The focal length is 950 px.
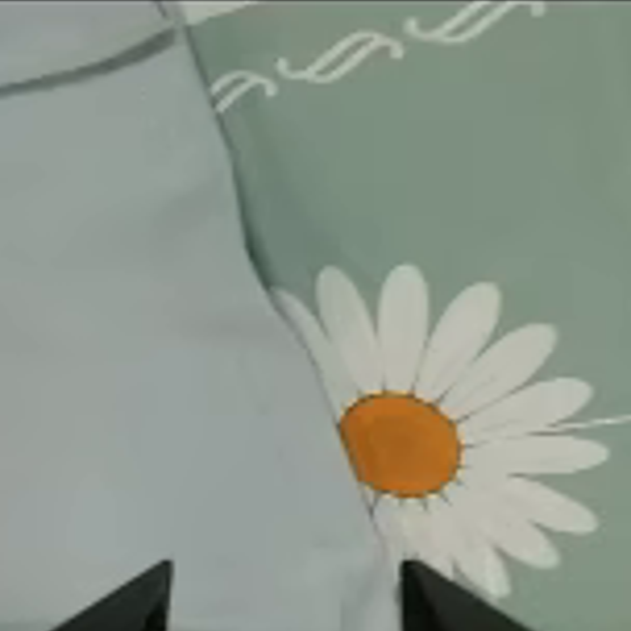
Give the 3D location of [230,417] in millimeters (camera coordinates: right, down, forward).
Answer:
(-27, 33, 305)

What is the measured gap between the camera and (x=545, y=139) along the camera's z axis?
248 millimetres

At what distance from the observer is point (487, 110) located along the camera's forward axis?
24.8cm

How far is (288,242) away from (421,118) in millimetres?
51

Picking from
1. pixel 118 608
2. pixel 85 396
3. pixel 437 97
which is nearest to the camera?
pixel 118 608

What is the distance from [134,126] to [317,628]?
0.604ft

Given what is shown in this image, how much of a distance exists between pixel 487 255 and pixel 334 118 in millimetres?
55

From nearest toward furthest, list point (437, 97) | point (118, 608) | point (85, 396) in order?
point (118, 608) < point (437, 97) < point (85, 396)

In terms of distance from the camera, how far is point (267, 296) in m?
0.284

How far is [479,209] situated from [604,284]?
0.039m

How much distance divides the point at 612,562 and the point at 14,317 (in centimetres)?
20.6

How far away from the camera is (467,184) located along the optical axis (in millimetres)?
257

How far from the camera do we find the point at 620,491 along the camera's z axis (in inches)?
11.11

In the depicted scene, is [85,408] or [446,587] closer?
[446,587]

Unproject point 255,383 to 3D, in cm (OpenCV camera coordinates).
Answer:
(-1.9, 2.1, 29.7)

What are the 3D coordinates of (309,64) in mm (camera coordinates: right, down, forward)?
(-2, -65, 254)

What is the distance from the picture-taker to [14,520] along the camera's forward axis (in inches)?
13.77

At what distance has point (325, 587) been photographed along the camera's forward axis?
325mm

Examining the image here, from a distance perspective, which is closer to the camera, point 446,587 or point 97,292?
point 446,587

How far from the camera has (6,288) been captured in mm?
306

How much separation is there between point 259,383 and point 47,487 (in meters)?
0.098

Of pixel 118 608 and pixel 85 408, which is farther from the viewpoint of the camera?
pixel 85 408

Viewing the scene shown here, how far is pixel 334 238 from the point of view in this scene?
10.68 inches
